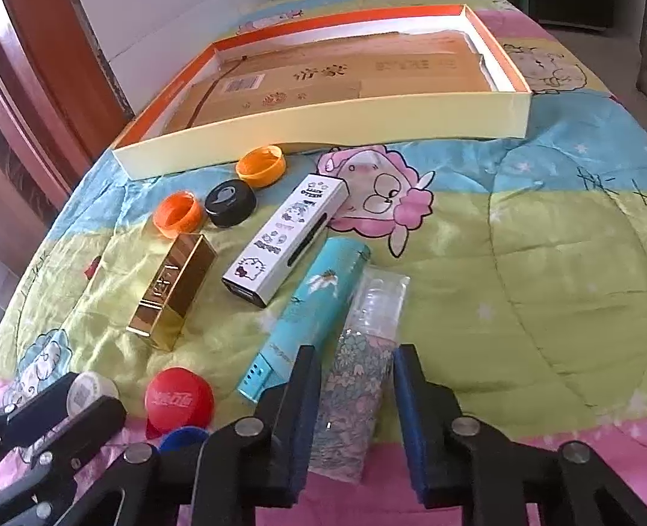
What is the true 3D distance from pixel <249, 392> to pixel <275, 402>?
4.2 cm.

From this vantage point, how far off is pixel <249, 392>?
13.2 cm.

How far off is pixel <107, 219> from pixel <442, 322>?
24.7 cm.

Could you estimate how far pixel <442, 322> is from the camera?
14.0 cm.

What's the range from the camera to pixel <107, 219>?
24.9 cm.

